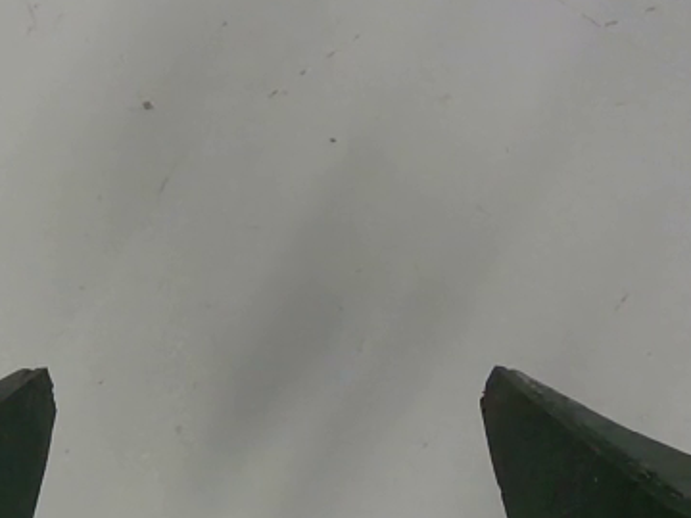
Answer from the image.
> Estimate depth: the spot at pixel (156, 4).
A. 34.1 centimeters
B. 17.8 centimeters
A
> how far apart the spot at pixel (50, 81) and the spot at pixel (275, 434)
A. 69.7 centimeters
B. 18.8 centimeters
C. 134.4 centimeters
D. 36.2 centimeters
B
> How far apart are the spot at pixel (62, 467) and the spot at pixel (156, 4) in real space, point to point?
A. 30.0 centimeters
B. 21.2 centimeters
C. 15.0 centimeters
D. 42.4 centimeters
B
> Quick one: depth of the spot at pixel (680, 298)?
A. 63.5 centimeters
B. 34.5 centimeters
B
